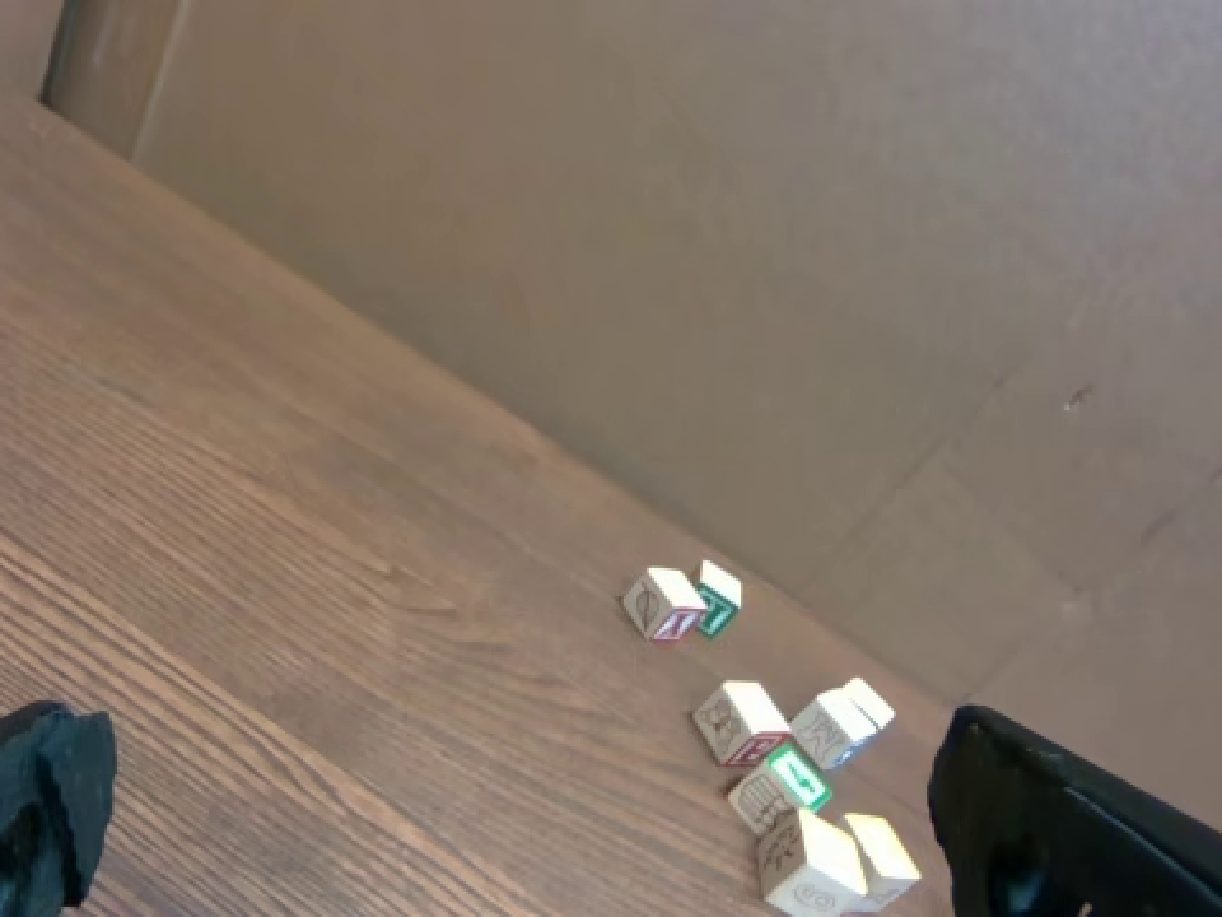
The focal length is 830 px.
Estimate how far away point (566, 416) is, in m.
0.648
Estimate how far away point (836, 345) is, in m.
0.567
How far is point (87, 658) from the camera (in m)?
0.283
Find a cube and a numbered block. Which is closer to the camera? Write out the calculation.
Cube: at (739, 722), depth: about 41.1 cm
Numbered block: at (660, 602), depth: about 47.0 cm
Comparison: 41.1 < 47.0
Closer to the camera: cube
